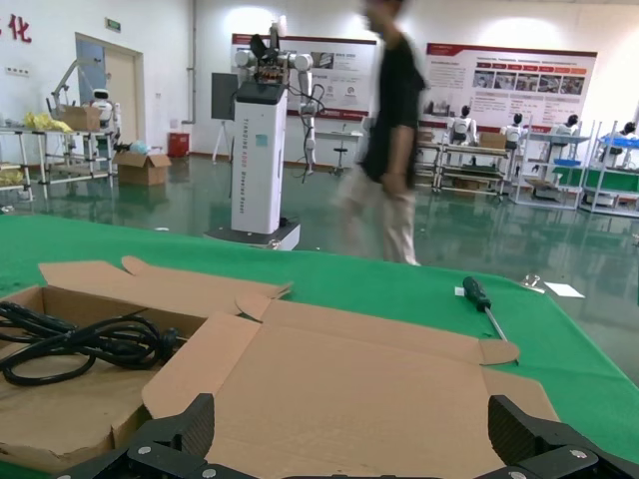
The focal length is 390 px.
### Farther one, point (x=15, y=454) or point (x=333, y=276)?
point (x=333, y=276)

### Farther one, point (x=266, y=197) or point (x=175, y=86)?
point (x=175, y=86)

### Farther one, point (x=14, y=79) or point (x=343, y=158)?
point (x=343, y=158)

